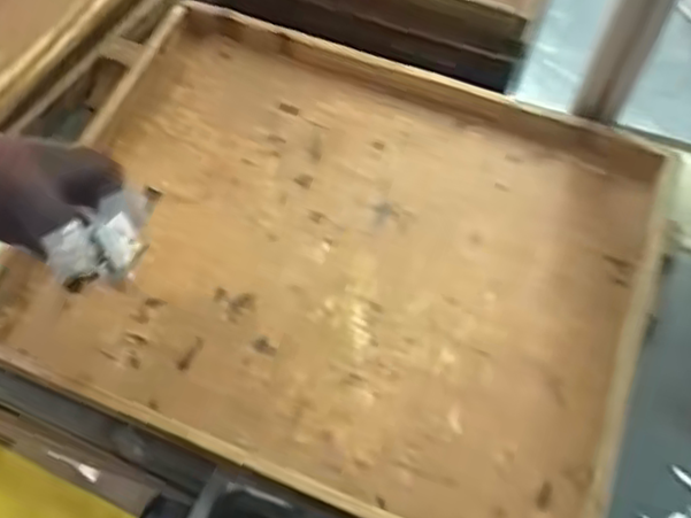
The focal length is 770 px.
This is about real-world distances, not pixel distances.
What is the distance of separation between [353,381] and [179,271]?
0.176 meters

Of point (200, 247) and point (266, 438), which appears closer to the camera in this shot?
point (266, 438)

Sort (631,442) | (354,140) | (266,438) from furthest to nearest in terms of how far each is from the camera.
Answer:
(354,140), (631,442), (266,438)

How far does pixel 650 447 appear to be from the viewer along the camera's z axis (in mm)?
651

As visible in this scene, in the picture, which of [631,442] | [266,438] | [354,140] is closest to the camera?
[266,438]

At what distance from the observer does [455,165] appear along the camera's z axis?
0.702 m

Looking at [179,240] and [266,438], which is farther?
[179,240]

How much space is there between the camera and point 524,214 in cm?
68.5

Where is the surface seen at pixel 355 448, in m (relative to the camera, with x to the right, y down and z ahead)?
(0.007, 0.140, 0.575)

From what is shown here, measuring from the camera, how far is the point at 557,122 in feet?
2.331

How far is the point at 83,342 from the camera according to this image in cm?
61.0

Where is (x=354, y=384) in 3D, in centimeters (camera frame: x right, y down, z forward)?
(0.6, 9.6, 59.9)

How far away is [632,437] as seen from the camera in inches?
26.00

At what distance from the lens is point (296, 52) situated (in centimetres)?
75.9

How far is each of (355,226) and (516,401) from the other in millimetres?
197

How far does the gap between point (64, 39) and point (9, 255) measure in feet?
0.730

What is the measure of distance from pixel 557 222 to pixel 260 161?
271 mm

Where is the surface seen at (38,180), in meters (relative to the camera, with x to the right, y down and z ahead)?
(-0.192, -0.049, 0.467)

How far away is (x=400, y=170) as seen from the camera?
2.315 ft

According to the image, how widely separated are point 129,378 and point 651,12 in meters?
0.690

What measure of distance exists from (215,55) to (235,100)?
0.060 m

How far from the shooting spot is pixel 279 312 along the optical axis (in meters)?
0.633

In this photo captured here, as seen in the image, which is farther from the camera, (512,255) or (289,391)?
(512,255)
